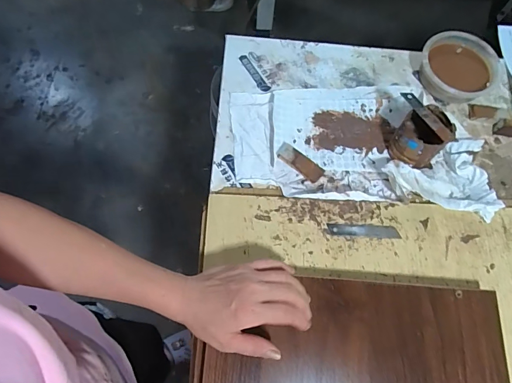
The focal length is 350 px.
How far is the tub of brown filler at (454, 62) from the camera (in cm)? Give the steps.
Edge pixels: (419, 67), (498, 67)
True span ~ 13.2 cm
Apparent span = 498 - 419 = 79 px
Depth = focal length * true span / apparent span = 350 * 13.2 / 79 = 58.5 cm
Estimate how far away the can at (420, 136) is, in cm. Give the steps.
Edge pixels: (442, 110), (394, 159)
True span ~ 10.0 cm
Apparent span = sqrt((442 - 394)**2 + (159 - 110)**2) = 69 px
Depth = focal length * true span / apparent span = 350 * 10.0 / 69 = 50.7 cm
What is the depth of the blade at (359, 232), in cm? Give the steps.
Edge pixels: (327, 228), (399, 233)
True span ~ 10.0 cm
Apparent span = sqrt((399 - 327)**2 + (233 - 228)**2) = 72 px
Depth = focal length * true span / apparent span = 350 * 10.0 / 72 = 48.6 cm
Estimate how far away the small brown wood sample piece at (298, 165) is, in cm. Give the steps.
Edge pixels: (279, 147), (320, 178)
True span ~ 7.6 cm
Apparent span = sqrt((320 - 279)**2 + (178 - 147)**2) = 51 px
Depth = focal length * true span / apparent span = 350 * 7.6 / 51 = 52.2 cm
